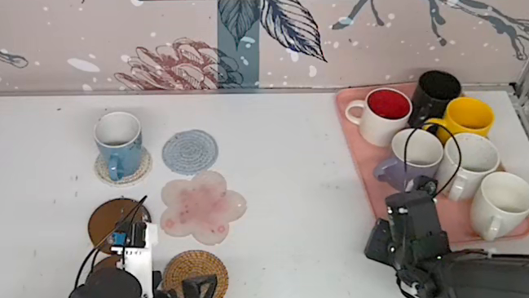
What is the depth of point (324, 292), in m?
0.952
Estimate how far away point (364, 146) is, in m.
1.122
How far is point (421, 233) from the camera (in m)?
0.775
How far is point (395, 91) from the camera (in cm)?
112.4
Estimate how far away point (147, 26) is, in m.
1.160
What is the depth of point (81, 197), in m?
1.075
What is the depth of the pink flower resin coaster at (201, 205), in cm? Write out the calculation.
Physical size ≈ 14.8 cm
Edges: (161, 195), (241, 215)
Size in the image = √((241 - 161)² + (215 - 195)²) = 82 px
Focal length ≈ 590 px
Distance from the camera = focal length · physical size / size in the image = 590 · 14.8 / 82 = 106.5 cm
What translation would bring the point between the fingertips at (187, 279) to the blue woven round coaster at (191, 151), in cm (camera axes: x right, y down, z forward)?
-0.8, -16.7, 33.2
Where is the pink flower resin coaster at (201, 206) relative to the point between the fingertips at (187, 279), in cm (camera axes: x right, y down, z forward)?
1.3, -6.9, 25.8
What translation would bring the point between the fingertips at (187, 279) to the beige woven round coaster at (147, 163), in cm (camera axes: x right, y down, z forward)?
-9.1, -14.4, 32.4
